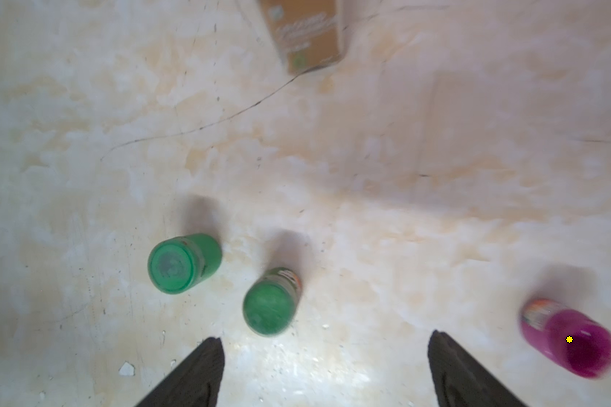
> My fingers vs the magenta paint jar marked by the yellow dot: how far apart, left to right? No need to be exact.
Right by 15 centimeters
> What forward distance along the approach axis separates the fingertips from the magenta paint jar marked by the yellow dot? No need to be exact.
4 centimeters
